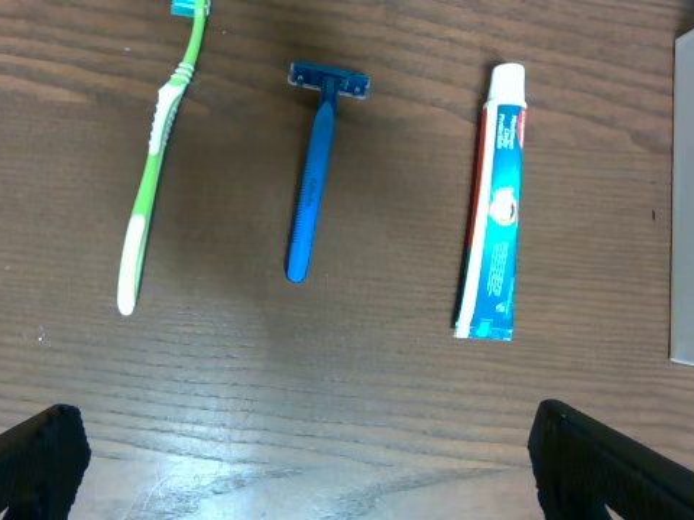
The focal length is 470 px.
Prompt: Sweeping your eyes across from the left edge, would the green plastic toothbrush at (143, 202) be seen before or after the midpoint?
A. before B. after
Response: A.

Prompt: In the camera image, which one lacks the other on its right side: the green plastic toothbrush at (143, 202) or the blue razor at (337, 81)?
A. the green plastic toothbrush B. the blue razor
Response: B.

Prompt: Tearing strips off a print of this image starting at its top, which of the green plastic toothbrush at (143, 202) or the blue razor at (337, 81) is torn away first?
A. the blue razor B. the green plastic toothbrush
Response: A.

